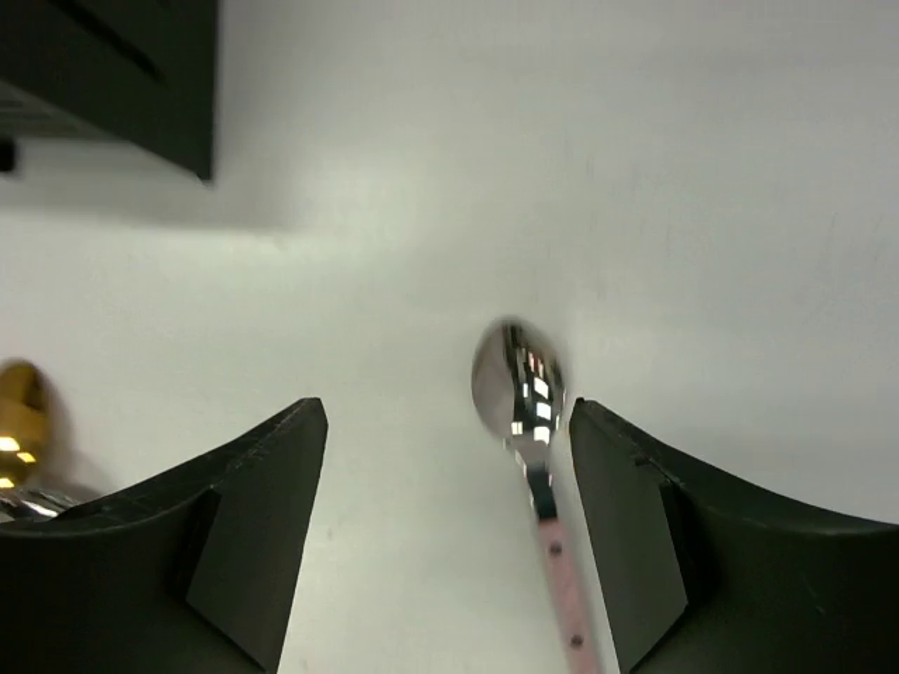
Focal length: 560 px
Q: How far are the gripper fingertips from the black caddy at (106, 70)?
A: 16.2 centimetres
Q: How far does the pink-handled spoon at (519, 386) sit from the gripper fingertips?
A: 9.4 centimetres
